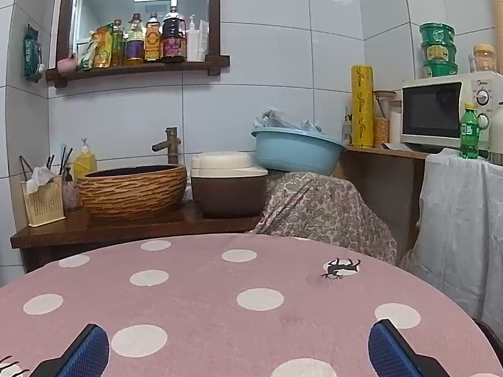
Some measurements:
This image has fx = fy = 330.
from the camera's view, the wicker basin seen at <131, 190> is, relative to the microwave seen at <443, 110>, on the left.
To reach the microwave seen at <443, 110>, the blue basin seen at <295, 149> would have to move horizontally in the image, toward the right.
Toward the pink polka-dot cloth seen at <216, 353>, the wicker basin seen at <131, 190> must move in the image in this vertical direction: down.
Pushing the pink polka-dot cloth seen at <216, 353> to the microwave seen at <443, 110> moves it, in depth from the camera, farther
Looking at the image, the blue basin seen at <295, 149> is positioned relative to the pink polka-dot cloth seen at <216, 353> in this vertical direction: up.
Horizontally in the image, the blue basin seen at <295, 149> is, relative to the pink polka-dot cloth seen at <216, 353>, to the right.
